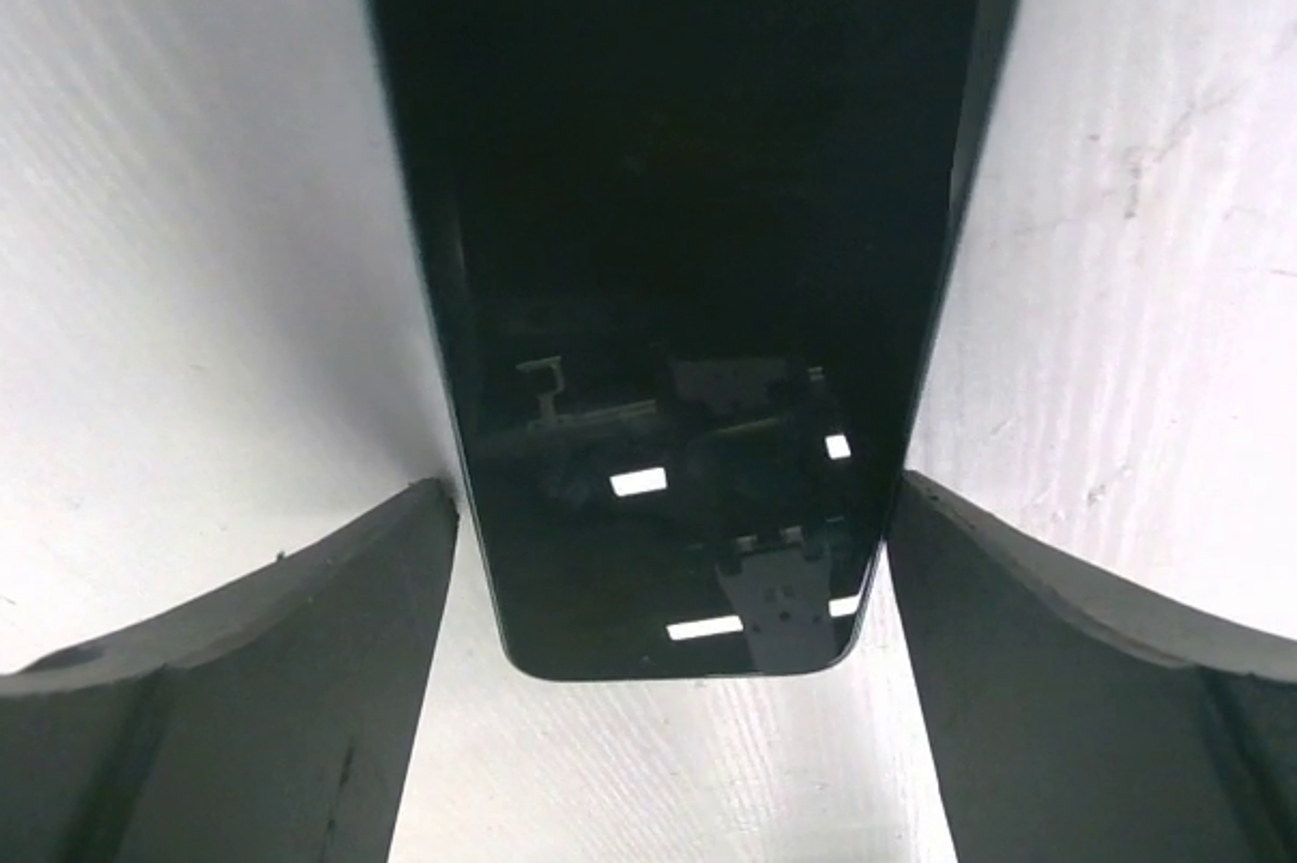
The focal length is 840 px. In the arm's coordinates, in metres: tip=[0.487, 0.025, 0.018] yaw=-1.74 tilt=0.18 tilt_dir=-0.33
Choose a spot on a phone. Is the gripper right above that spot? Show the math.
Phone: at (681, 245)
Going straight down, the gripper lands at: (664, 483)
Error right in the picture ≈ 0.002 m
Error up in the picture ≈ 0.051 m
Picture right, in the arm's axes = (cos(yaw), sin(yaw)) = (cos(-1.74), sin(-1.74)) = (-0.168, -0.986)
Picture up, in the arm's axes = (-sin(yaw), cos(yaw)) = (0.986, -0.168)
Move = error right × picture right + error up × picture up = 0.002 × (-0.168, -0.986) + 0.051 × (0.986, -0.168) = (0.050, -0.011) m
Target = tip + move = (0.487, 0.025) + (0.050, -0.011) = (0.537, 0.014) m
Distance to move = √(0.050² + (-0.011)²) = 0.051 m
Lined up (within 0.02 m)? 0.051 ≥ 0.02, so no
